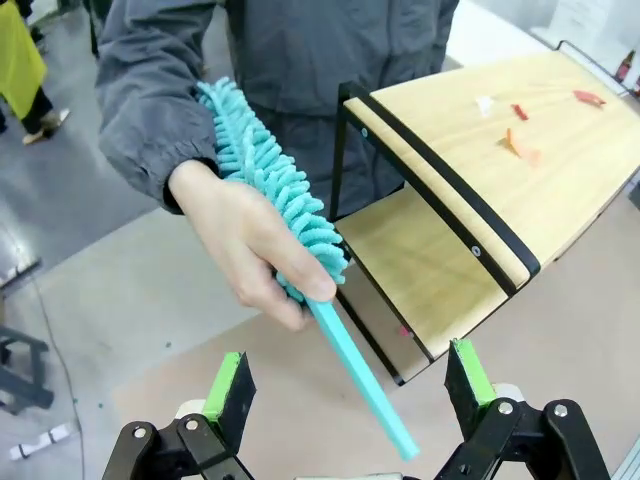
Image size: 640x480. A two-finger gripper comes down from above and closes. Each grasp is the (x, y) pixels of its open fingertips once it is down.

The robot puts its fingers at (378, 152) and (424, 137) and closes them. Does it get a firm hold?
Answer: Yes

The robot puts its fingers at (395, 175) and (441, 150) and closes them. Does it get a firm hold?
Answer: Yes

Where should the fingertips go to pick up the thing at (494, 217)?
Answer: [[414, 188], [464, 176]]

